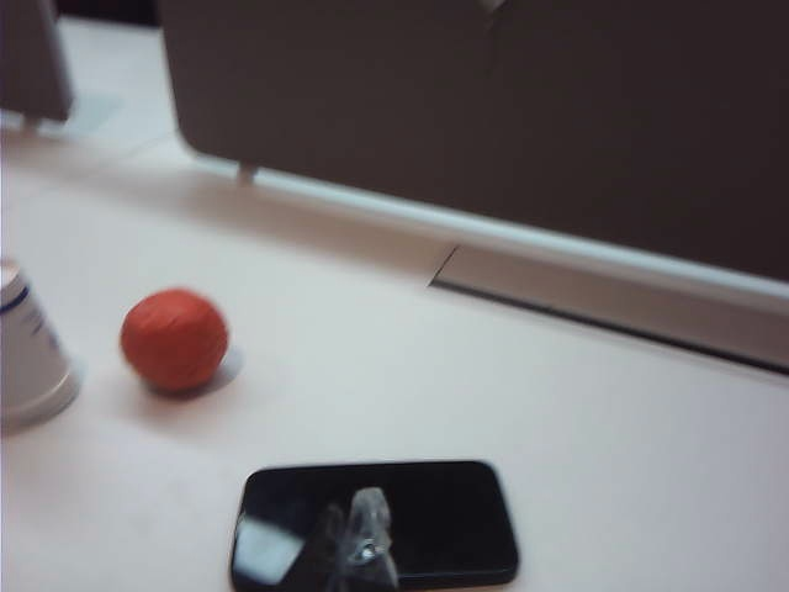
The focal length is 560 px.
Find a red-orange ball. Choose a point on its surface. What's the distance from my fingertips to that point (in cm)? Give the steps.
Where the fingertips would meet: pixel (349, 512), depth ≈ 9.6 cm
Red-orange ball: pixel (174, 333), depth ≈ 39.8 cm
Forward = object depth − fingertip depth = 39.8 − 9.6 = 30.2 cm
Right of the fingertips ≈ -15.2 cm
Down from the fingertips ≈ -0.9 cm
Straight-line distance = √(forward² + right² + down²) = √(30.2² + (-15.2)² + (-0.9)²) = 33.8 cm
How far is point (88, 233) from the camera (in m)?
0.633
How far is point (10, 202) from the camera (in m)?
0.684
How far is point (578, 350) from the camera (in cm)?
49.6
